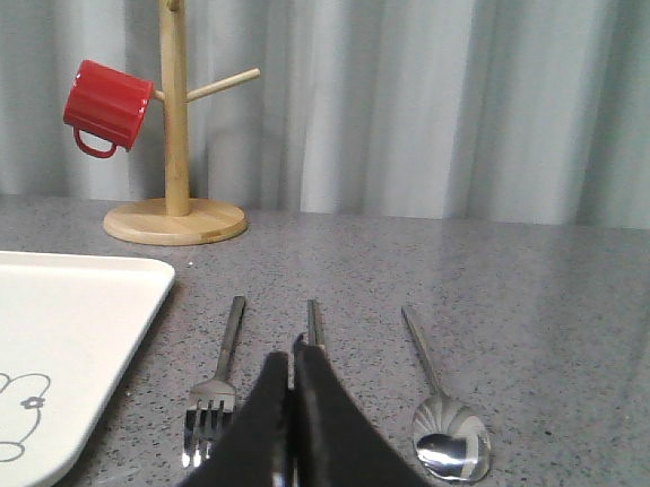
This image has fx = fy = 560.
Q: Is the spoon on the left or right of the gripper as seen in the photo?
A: Right
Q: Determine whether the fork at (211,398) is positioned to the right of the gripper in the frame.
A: No
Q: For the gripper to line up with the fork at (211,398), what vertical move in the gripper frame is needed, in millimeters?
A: 103 mm down
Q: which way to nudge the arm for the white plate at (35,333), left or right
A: Left
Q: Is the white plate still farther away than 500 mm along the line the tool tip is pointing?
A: No
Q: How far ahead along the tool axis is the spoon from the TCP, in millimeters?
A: 126 mm
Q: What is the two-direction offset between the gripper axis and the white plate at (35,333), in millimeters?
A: 164 mm left, 112 mm down
